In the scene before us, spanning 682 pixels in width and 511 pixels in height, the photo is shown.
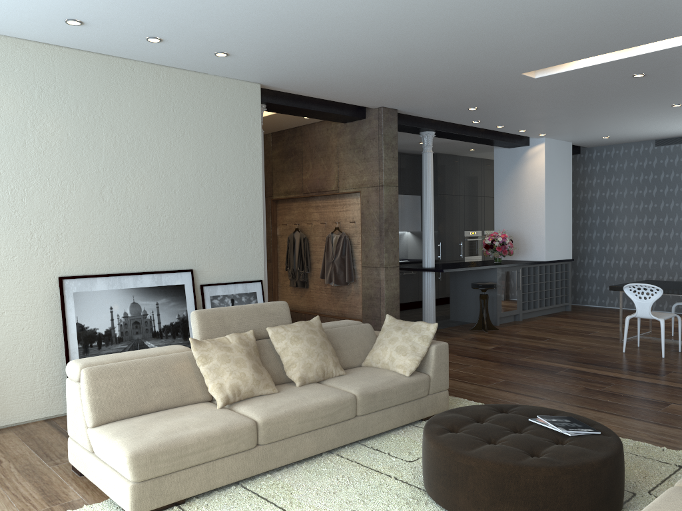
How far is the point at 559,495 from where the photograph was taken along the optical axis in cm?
274

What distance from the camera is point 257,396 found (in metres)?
3.86

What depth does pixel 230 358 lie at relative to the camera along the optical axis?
382 centimetres

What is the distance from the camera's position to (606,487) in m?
2.82

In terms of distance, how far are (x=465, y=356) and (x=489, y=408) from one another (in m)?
3.26

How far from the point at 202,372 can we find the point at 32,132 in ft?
8.10

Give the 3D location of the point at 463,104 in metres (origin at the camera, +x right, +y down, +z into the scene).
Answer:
(1.50, -1.84, 7.19)

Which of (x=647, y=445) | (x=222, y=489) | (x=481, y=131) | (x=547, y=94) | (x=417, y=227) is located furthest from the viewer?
(x=417, y=227)

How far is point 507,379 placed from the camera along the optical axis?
5.77 meters

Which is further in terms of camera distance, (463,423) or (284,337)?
(284,337)

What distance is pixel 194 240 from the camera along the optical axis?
5.58 m

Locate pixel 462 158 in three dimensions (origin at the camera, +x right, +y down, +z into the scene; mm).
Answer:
(2474, -1972, 12021)

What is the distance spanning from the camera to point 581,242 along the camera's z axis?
11.3 meters

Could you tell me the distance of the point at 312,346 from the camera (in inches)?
168

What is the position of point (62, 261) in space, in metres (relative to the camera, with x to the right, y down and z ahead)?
(-2.26, 0.05, 4.80)

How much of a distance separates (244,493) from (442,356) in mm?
1932

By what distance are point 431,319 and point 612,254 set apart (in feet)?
14.6

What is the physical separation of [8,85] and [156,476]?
327 centimetres

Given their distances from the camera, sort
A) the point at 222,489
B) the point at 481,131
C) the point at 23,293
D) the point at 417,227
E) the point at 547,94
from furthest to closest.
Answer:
the point at 417,227 > the point at 481,131 > the point at 547,94 > the point at 23,293 > the point at 222,489

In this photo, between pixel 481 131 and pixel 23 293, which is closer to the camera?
pixel 23 293

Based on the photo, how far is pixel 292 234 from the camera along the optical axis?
8731 millimetres

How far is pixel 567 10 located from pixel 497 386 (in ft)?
10.7

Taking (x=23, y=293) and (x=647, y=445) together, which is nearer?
(x=647, y=445)
